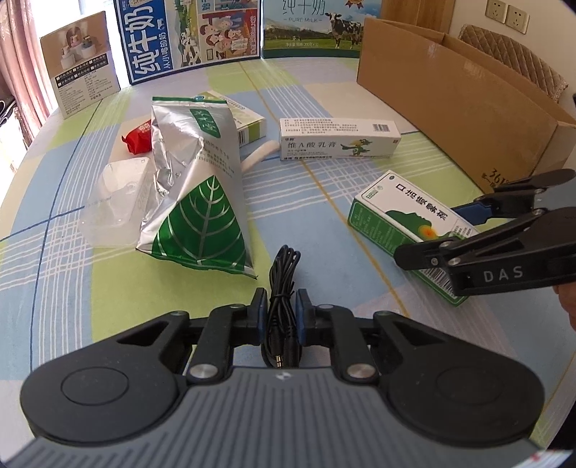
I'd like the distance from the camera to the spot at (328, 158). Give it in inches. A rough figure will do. 11 in
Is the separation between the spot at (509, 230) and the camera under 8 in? yes
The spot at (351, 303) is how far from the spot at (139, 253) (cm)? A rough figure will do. 16 cm
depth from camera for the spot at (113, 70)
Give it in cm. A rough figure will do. 37 cm
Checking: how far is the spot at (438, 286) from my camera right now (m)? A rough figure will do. 0.17 m
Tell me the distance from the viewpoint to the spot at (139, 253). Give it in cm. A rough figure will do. 19 cm
